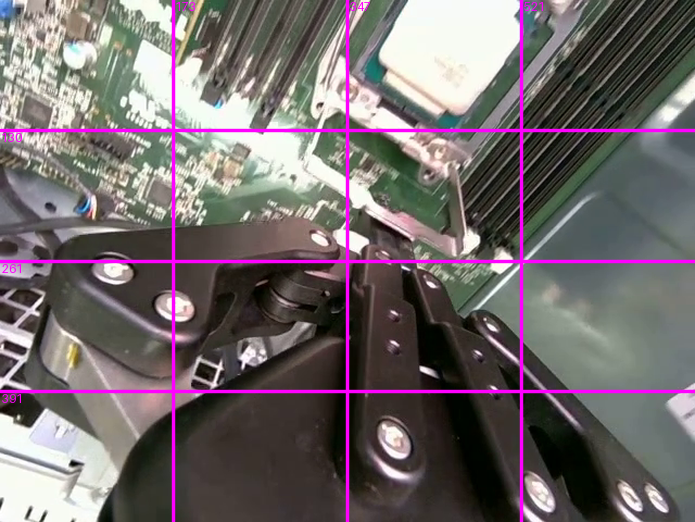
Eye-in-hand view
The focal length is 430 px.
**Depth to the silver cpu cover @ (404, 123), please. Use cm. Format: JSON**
{"value_cm": 18}

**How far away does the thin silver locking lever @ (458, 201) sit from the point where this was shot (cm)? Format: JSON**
{"value_cm": 19}

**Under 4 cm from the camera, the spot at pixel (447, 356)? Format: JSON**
{"value": false}

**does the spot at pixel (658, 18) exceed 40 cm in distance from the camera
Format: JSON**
{"value": false}

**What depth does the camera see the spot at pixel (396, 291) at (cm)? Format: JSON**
{"value_cm": 11}

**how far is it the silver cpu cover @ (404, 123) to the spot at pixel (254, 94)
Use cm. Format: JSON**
{"value_cm": 6}

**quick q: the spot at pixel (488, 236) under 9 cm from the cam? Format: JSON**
{"value": false}

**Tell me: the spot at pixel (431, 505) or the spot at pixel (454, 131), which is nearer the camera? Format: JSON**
{"value": "spot at pixel (431, 505)"}

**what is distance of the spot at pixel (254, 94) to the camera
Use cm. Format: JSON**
{"value_cm": 17}

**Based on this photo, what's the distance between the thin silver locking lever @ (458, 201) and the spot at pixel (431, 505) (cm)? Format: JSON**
{"value_cm": 15}

